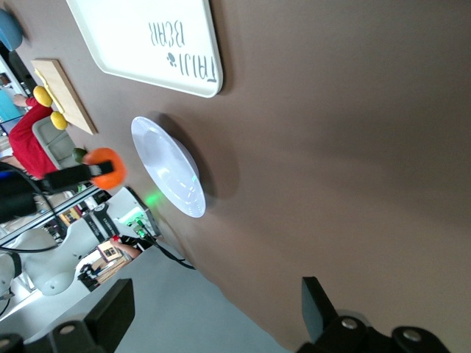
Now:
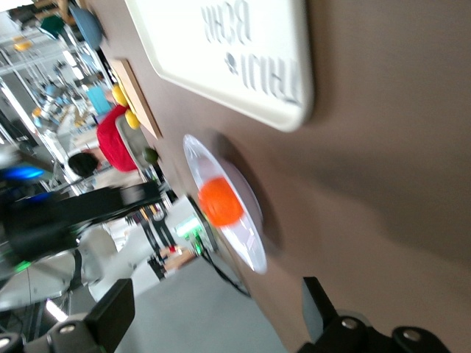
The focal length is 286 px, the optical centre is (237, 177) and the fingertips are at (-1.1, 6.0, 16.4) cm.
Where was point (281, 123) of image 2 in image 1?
[207, 94]
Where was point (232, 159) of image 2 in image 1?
[174, 133]
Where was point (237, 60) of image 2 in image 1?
[176, 57]
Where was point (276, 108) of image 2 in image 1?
[203, 86]
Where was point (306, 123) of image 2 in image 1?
[220, 91]
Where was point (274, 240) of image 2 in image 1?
[210, 191]
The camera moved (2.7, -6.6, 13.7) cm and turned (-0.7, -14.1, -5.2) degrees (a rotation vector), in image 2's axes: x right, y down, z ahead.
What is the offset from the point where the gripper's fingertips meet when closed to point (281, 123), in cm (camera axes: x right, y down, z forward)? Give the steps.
Same point in image 1: (207, 94)
Lens distortion: small
Without the rotation = (207, 94) rotated by (0.7, 14.1, 5.2) degrees = (286, 90)
Shift in y = 90 − 123 = -33 px
Pixels from centre = 90 − 177 = -87 px
Depth = (focal length × move down − pixels from centre × move ahead) ÷ shift = (286 × (-6.6) − (-87) × 13.7) ÷ (-33) = (-1887.6 − (-1191.9)) ÷ (-33) = -695.7 ÷ (-33) = 21.1 cm
Right of the camera = (x − centre x) × depth ÷ focal length = (281 − 237) × 21.1 ÷ 286 = 3.2 cm
Down from the camera = (y − centre y) × depth ÷ focal length = (123 − 177) × 21.1 ÷ 286 = -4.0 cm
From the fingertips = (right, down, depth) − fingertips = (3.2, -4.0, 21.1) − (-1.1, 6.0, 16.4) = (4.3, -10.0, 4.7) cm
Would the fingertips close on that exact spot? no
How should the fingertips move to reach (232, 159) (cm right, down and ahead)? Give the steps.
Same point in image 1: (174, 133)
Lens distortion: small
Without the rotation = (174, 133) rotated by (0.7, 14.1, 5.2) degrees = (250, 128)
Shift in y = 128 − 159 = -31 px
Pixels from centre = 128 − 177 = -49 px
Depth = (focal length × move down − pixels from centre × move ahead) ÷ shift = (286 × (-6.6) − (-49) × 13.7) ÷ (-31) = (-1887.6 − (-671.3)) ÷ (-31) = -1216.3 ÷ (-31) = 39.2 cm
Right of the camera = (x − centre x) × depth ÷ focal length = (232 − 237) × 39.2 ÷ 286 = -0.7 cm
Down from the camera = (y − centre y) × depth ÷ focal length = (159 − 177) × 39.2 ÷ 286 = -2.5 cm
From the fingertips = (right, down, depth) − fingertips = (-0.7, -2.5, 39.2) − (-1.1, 6.0, 16.4) = (0.4, -8.5, 22.8) cm
Would the fingertips close on that exact spot? no
